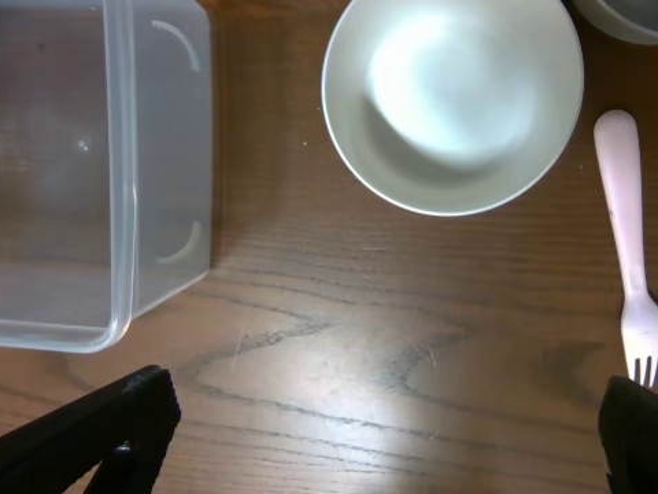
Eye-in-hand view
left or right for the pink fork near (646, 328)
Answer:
right
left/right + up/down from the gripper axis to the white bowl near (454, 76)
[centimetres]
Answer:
3.9 right; 5.4 up
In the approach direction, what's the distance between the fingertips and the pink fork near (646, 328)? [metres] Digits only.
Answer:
0.136
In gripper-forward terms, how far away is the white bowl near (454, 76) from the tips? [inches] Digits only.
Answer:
7.4
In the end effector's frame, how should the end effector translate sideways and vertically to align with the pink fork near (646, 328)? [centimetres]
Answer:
14.8 right; 7.4 down
